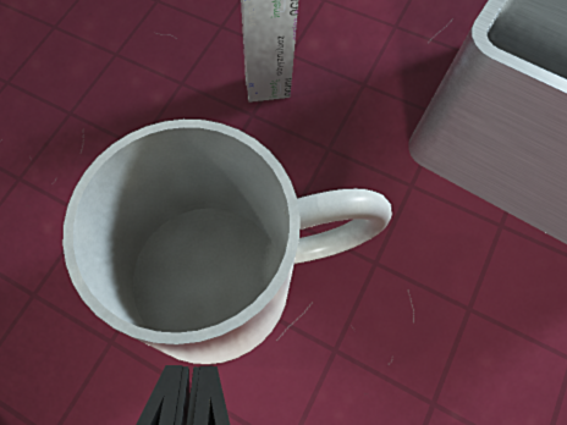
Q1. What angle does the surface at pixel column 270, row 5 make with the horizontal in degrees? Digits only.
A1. 90

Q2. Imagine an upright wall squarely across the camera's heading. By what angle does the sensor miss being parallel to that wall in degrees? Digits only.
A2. 69

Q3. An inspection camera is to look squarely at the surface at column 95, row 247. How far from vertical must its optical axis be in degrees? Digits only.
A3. 90

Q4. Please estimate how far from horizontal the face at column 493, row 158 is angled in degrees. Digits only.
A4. 90

